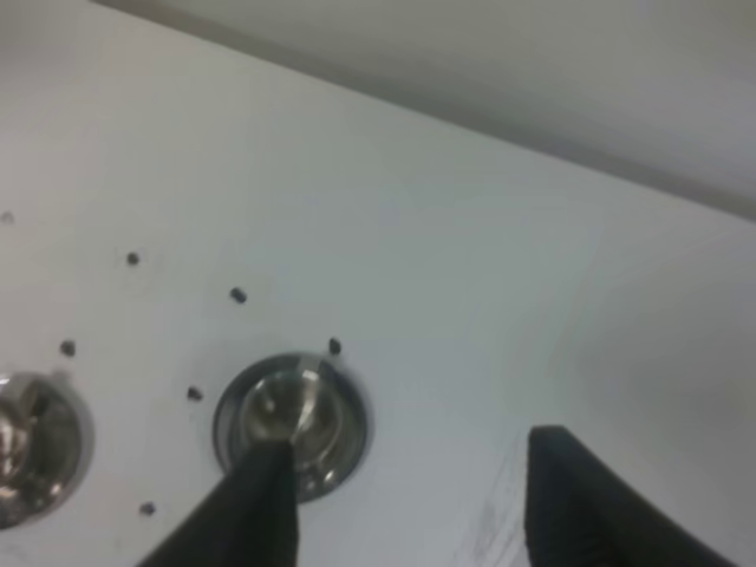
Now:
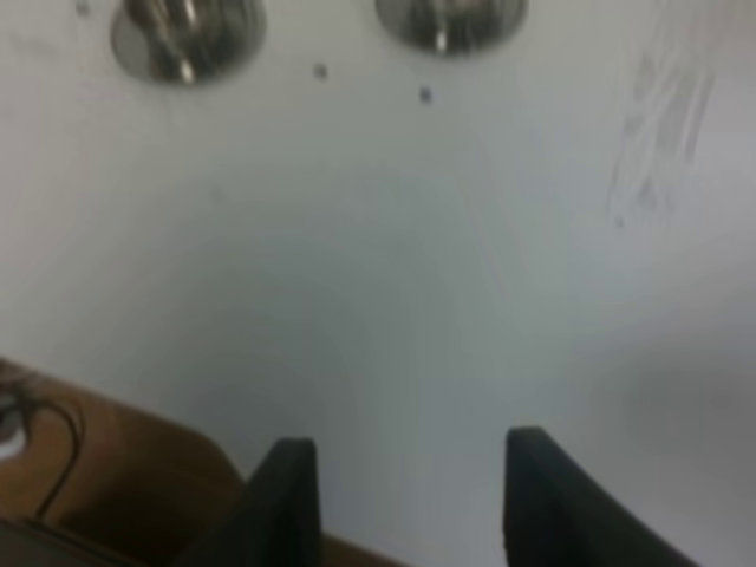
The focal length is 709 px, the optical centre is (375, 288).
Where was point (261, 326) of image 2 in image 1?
out of view
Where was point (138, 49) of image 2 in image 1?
out of view
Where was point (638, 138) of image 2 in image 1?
out of view
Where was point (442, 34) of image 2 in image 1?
hidden
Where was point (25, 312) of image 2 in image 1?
out of view
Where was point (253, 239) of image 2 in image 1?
out of view
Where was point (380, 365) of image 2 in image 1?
out of view
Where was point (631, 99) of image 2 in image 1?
out of view
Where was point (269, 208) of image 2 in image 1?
out of view
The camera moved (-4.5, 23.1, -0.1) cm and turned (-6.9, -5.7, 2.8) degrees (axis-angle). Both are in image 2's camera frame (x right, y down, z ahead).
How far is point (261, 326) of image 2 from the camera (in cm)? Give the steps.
Match in image 1: out of view, so can't triangulate
Estimated depth ≈ 38.8 cm
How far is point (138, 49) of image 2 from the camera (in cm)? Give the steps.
Match in image 1: out of view, so can't triangulate
Estimated depth ≈ 44.3 cm
